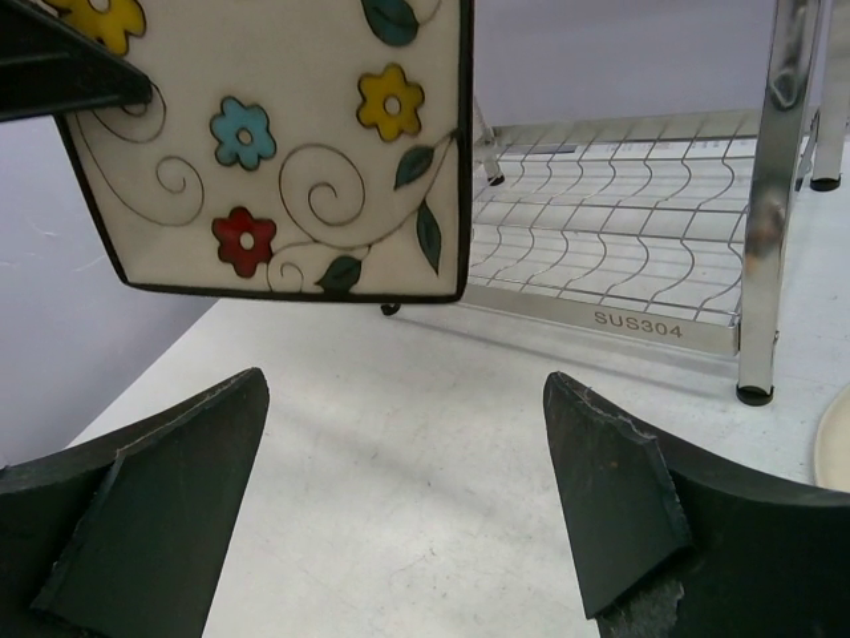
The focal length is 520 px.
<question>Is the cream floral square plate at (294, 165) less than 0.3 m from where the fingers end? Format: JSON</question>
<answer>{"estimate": true}</answer>
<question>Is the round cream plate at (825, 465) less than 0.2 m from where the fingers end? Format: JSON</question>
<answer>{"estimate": false}</answer>
